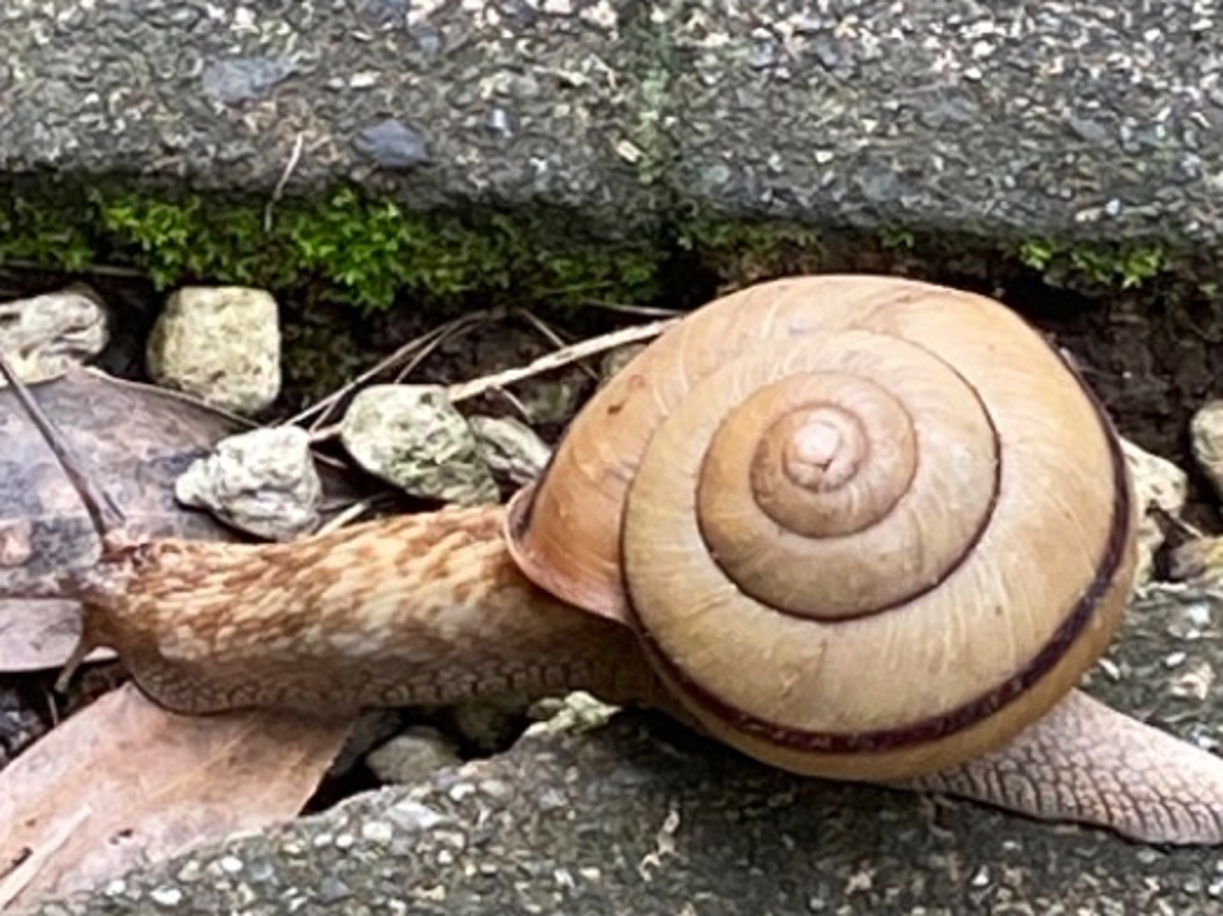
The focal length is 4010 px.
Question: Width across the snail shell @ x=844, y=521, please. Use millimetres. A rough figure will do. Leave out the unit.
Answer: 37

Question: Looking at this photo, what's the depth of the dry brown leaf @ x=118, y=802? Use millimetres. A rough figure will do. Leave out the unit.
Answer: 267

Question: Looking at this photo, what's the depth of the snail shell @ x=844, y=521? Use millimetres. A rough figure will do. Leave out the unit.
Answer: 242

